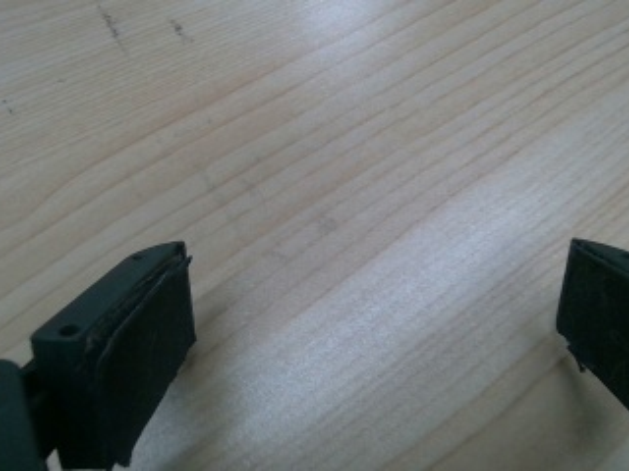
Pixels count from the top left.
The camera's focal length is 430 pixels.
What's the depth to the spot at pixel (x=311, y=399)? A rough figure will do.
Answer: around 4 in
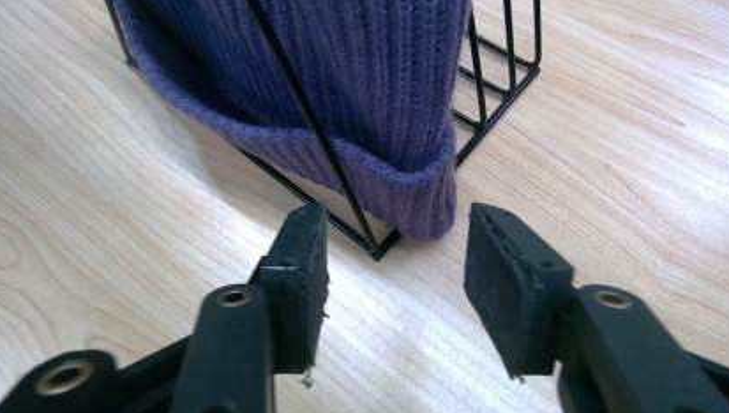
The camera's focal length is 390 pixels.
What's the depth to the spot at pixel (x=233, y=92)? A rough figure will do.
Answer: around 7 in
